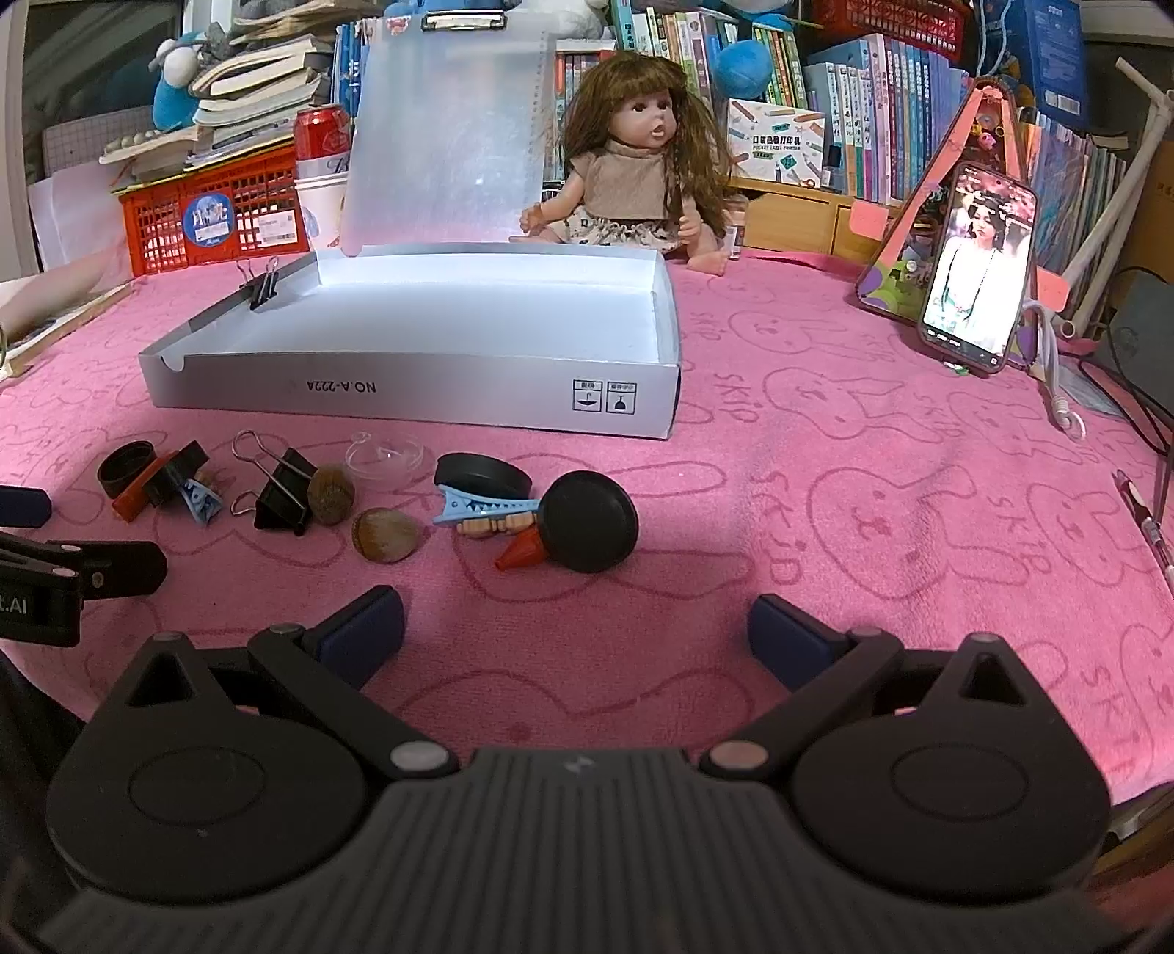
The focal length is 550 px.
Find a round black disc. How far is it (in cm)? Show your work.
Pixel: (588, 525)
Endpoints: (587, 470), (587, 572)
Apparent size = 572 - 470 = 102 px
True size ≈ 3.4 cm
Distance from the camera = focal length × true size / apparent size = 550 × 3.4 / 102 = 18.3 cm
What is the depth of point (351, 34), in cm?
45.6
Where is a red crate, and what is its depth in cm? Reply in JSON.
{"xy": [258, 183], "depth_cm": 54.8}
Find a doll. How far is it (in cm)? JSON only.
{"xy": [646, 153], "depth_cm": 47.7}
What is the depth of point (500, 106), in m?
0.509
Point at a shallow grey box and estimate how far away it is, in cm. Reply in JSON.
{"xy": [511, 336], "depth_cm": 32.4}
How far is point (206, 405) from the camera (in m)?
0.248
